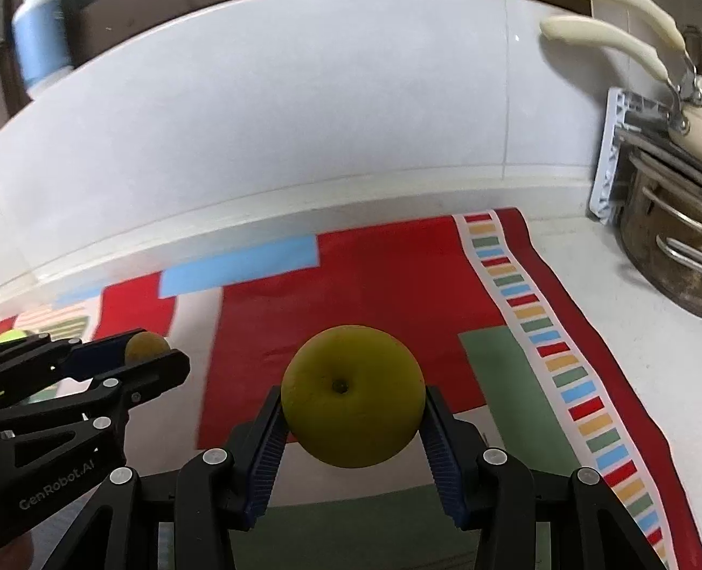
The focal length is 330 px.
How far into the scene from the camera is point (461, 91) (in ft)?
0.84

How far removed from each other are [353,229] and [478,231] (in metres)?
0.12

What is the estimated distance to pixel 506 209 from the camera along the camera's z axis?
29.7 centimetres

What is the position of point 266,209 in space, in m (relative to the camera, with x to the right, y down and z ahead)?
(-0.079, -0.072, 0.301)

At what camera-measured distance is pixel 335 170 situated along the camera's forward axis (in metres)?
0.30

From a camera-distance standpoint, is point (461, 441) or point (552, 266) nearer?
point (461, 441)

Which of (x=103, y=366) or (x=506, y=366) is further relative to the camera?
(x=506, y=366)

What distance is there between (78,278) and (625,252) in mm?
627

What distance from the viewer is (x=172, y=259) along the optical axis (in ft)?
0.99

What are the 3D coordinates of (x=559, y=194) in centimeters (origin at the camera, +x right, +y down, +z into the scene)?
(23.6, -10.7, 31.5)

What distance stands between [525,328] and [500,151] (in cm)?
19.2

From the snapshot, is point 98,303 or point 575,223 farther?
point 575,223

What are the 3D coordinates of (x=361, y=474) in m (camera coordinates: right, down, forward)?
(0.005, 0.098, 0.152)

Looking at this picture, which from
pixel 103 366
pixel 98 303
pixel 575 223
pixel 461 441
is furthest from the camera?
pixel 575 223

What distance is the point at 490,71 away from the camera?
24.4 centimetres

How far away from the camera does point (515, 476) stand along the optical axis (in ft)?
0.20

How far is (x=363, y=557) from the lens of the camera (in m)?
0.12

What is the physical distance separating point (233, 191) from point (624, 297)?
37.6 centimetres

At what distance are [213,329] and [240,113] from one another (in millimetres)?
185

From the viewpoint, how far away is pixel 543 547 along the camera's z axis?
10.2 centimetres

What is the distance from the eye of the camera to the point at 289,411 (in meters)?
0.09

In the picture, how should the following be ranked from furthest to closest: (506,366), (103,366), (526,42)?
1. (526,42)
2. (506,366)
3. (103,366)

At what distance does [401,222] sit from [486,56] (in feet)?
0.61
